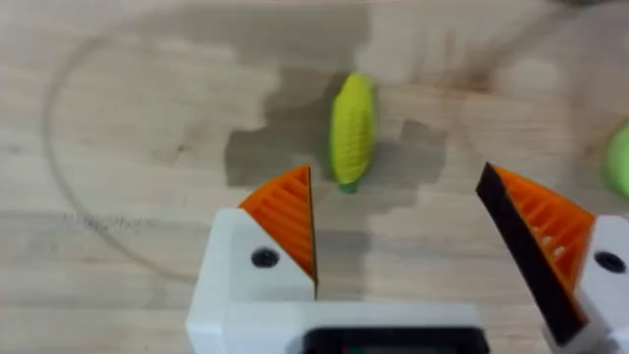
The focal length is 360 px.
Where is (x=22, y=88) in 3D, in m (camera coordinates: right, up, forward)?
(-0.159, 0.051, 0.197)

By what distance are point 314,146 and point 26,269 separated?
0.202 m

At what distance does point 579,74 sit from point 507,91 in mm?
52

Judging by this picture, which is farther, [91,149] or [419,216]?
[419,216]

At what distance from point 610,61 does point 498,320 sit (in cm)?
21.4

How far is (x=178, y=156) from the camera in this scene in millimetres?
219

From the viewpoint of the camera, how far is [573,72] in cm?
24.1

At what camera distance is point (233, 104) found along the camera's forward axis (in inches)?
8.46

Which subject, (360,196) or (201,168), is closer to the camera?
(201,168)

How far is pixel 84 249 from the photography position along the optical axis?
0.231 meters

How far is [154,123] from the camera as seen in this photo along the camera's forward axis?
0.212 meters

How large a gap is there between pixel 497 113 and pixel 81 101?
0.260 m

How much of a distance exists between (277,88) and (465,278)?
0.675 feet

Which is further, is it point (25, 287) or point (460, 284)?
point (460, 284)

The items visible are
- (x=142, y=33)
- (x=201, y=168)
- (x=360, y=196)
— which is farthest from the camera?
(x=360, y=196)

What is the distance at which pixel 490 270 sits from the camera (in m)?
0.284

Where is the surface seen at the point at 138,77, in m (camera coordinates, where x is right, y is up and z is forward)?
(-0.098, 0.059, 0.203)

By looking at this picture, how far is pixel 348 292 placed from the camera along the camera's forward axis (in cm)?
27.1

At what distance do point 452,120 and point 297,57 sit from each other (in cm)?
11.1

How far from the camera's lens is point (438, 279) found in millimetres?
279

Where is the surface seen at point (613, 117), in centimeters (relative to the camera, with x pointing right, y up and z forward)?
(21.7, 4.5, 25.6)

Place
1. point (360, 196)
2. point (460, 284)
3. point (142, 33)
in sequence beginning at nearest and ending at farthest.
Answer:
point (142, 33)
point (360, 196)
point (460, 284)

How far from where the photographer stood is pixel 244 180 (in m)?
0.230
